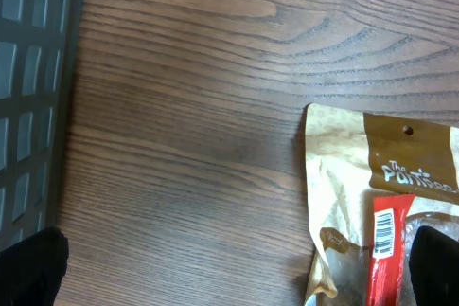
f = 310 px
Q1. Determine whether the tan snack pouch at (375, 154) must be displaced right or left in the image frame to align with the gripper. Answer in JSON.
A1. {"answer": "left"}

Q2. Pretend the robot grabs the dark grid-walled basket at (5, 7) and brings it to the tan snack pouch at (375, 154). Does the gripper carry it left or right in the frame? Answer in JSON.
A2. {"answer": "right"}

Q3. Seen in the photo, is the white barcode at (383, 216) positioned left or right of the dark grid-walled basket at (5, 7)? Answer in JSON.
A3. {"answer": "right"}

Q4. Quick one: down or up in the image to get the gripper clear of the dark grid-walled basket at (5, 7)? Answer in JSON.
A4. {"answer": "down"}

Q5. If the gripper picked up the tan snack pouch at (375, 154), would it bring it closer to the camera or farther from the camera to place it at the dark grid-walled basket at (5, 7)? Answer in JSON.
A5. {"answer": "closer"}

